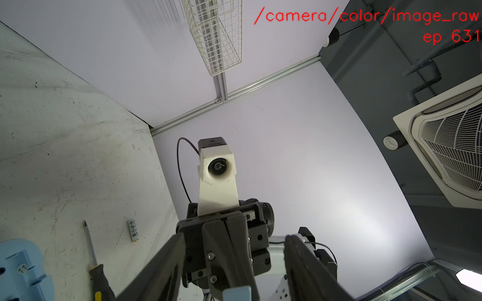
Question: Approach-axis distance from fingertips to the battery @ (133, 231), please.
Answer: 21.1 centimetres

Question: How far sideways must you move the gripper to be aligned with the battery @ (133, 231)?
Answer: 24.2 centimetres to the left

